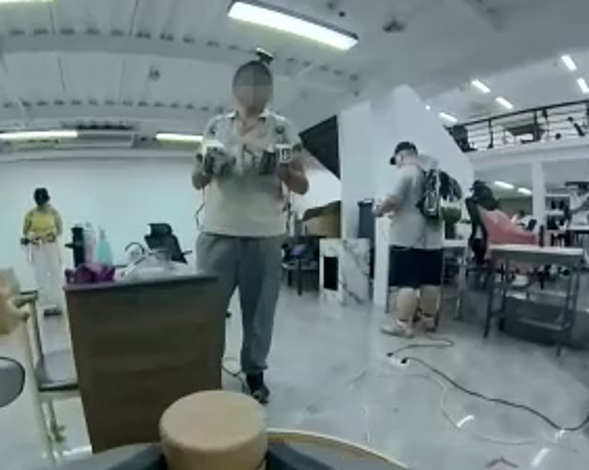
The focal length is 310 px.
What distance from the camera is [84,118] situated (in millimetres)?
3597

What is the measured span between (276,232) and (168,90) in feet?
10.837

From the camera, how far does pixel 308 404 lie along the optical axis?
57.46 inches

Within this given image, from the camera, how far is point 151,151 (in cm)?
485.2

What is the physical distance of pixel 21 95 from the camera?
9.463 feet

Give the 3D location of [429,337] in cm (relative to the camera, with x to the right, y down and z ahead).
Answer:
(112.9, 80.1, 249.2)

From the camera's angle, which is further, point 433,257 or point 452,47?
point 452,47

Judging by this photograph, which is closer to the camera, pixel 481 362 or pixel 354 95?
pixel 481 362

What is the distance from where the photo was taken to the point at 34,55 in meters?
2.300

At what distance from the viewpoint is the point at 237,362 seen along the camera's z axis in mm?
1963

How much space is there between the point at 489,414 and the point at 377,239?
8.253ft

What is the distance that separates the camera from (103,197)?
466.1cm

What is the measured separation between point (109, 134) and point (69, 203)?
4.398 ft

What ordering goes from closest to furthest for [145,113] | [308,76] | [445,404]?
[445,404], [308,76], [145,113]

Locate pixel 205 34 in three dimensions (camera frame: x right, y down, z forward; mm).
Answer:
(-758, -1952, 2757)

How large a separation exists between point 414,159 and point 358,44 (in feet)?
4.836

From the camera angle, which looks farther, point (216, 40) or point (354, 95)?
point (354, 95)

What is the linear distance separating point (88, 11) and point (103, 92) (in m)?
1.608

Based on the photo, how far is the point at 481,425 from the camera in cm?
126.4

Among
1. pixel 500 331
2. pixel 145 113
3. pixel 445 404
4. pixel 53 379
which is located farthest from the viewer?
pixel 145 113

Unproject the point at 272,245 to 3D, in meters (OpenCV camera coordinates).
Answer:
(-0.103, 0.048, 1.517)

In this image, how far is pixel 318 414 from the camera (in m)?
1.369

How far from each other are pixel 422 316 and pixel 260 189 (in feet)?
6.681
